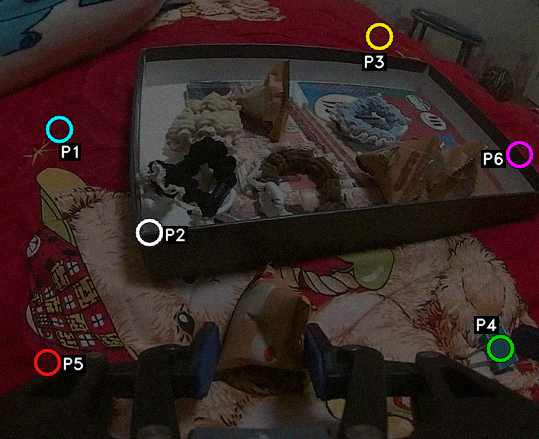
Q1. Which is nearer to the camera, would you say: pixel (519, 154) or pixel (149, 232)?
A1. pixel (149, 232)

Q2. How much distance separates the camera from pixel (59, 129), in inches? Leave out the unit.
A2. 10.0

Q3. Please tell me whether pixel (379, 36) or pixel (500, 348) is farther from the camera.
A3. pixel (379, 36)

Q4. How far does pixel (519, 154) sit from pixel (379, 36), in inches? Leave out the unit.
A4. 14.1

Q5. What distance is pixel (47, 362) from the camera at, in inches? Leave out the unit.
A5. 5.3

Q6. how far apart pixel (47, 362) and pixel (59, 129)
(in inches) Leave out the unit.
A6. 7.9

